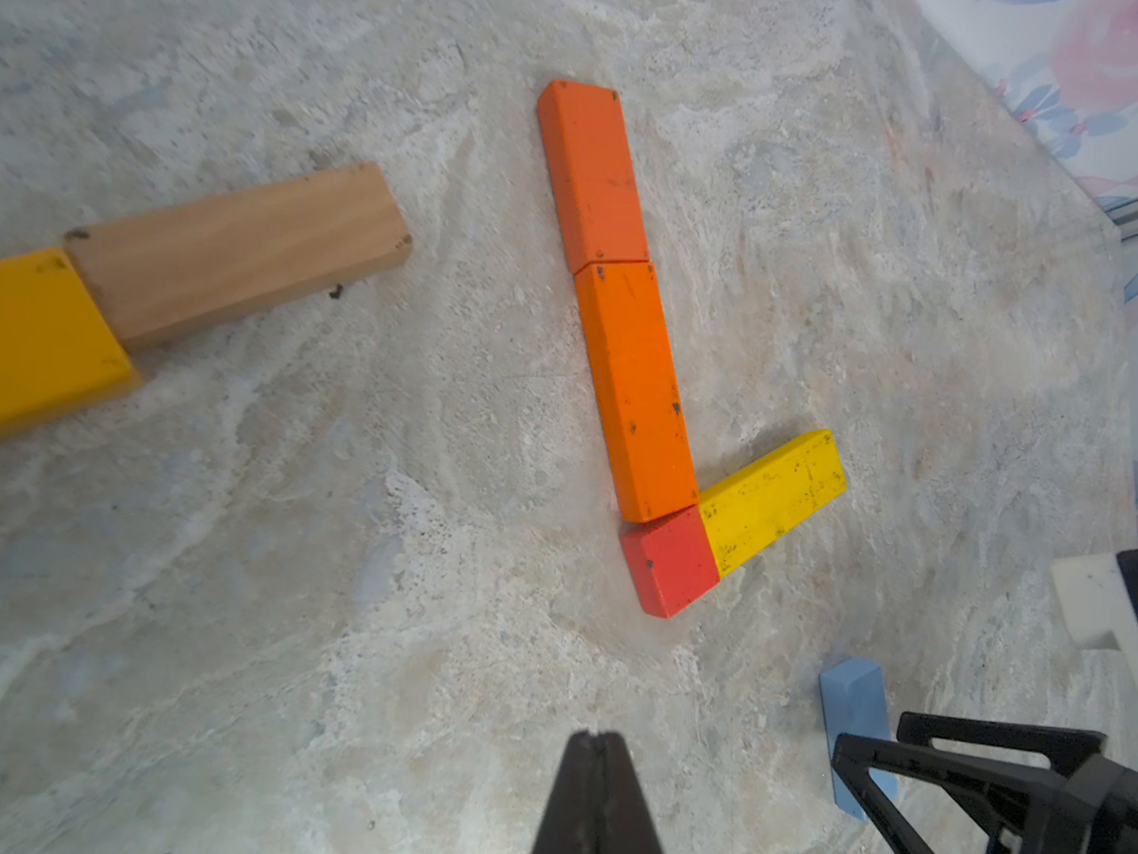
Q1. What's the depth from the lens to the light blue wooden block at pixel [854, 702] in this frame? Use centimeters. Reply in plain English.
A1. The distance between the lens and the light blue wooden block at pixel [854, 702] is 24.6 cm.

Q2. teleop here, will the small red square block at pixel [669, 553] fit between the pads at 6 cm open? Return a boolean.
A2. True

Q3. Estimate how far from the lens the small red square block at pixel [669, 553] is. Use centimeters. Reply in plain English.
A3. The distance between the lens and the small red square block at pixel [669, 553] is 19.5 cm.

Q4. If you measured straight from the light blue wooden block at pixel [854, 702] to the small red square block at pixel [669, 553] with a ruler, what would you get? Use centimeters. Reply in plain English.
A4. Taking depth into account, the light blue wooden block at pixel [854, 702] and the small red square block at pixel [669, 553] are 12.8 cm apart.

